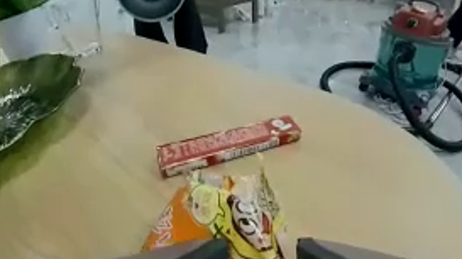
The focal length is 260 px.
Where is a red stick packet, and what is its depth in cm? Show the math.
Position in the image: (229, 144)
Edge pixels: (157, 162), (300, 127)
Size in pixels = √((300 - 157)² + (162 - 127)²) = 147 px
Physical size ≈ 11.9 cm
Depth = focal length × physical size / size in pixels = 260 × 11.9 / 147 = 21.0 cm
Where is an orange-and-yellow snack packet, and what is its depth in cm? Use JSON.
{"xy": [225, 219], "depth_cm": 13.6}
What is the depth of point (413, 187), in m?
0.177
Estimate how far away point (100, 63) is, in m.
0.368
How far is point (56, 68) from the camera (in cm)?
28.1
